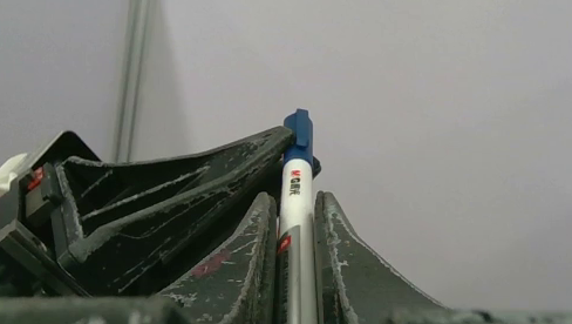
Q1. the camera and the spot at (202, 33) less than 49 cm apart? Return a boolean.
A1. false

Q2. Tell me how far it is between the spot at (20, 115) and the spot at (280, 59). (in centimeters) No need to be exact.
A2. about 41 cm

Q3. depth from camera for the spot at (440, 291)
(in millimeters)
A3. about 745 mm

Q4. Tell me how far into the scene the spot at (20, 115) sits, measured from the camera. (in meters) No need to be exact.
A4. about 0.77 m

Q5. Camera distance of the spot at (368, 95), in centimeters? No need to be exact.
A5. about 80 cm

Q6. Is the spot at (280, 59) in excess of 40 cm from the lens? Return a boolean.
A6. true

